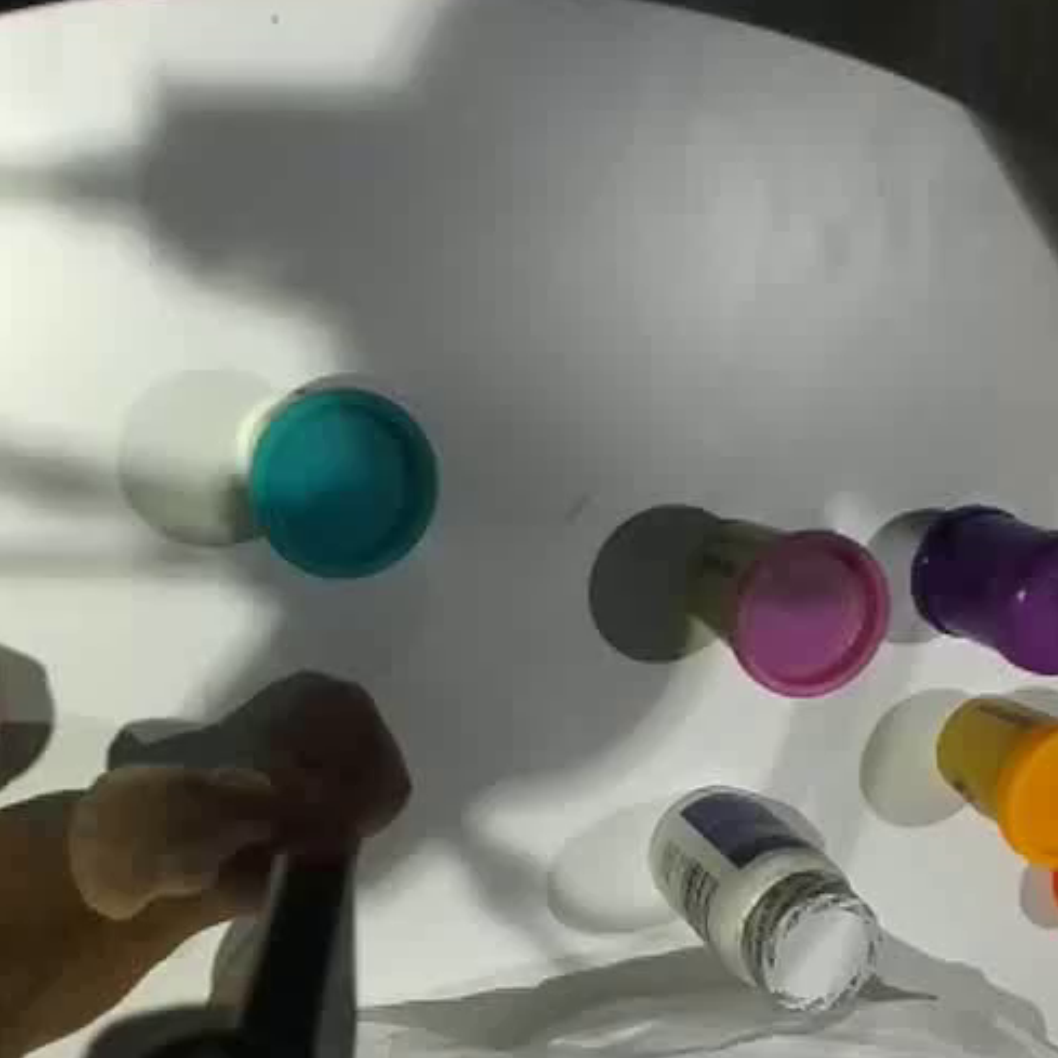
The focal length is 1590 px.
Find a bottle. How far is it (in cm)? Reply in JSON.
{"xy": [751, 883], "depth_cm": 49.0}
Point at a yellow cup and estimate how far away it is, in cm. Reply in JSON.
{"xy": [1041, 771], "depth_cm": 51.8}
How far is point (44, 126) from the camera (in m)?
0.428
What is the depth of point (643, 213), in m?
0.478
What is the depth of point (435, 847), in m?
0.521
